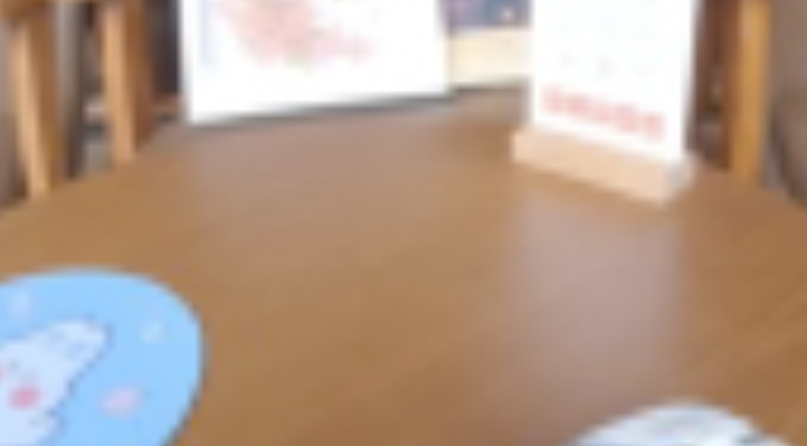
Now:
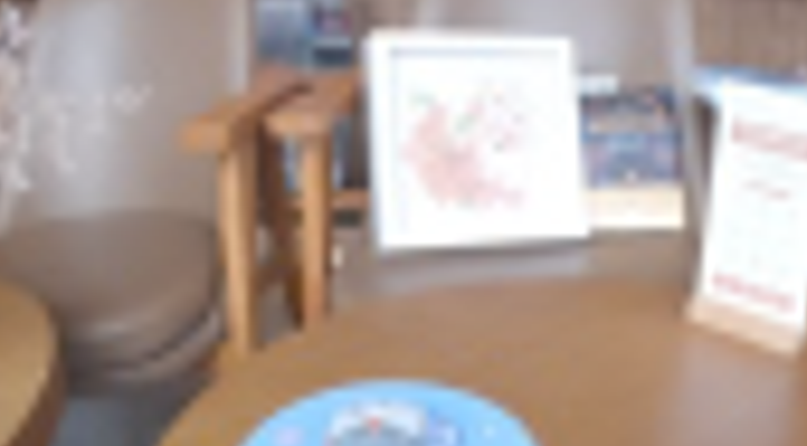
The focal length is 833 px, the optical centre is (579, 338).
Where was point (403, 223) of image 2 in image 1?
[217, 87]
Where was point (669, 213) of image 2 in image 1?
hidden
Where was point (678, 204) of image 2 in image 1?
hidden
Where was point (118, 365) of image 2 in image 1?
out of view
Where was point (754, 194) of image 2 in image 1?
out of view
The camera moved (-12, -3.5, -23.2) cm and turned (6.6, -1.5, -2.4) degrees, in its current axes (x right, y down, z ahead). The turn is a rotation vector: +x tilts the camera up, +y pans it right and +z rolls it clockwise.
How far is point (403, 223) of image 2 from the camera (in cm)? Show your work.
In image 1: (217, 87)
Lens distortion: too large to triangulate
Depth: about 104.0 cm
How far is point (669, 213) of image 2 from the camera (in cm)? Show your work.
In image 1: hidden, so can't triangulate
Depth: about 117.3 cm
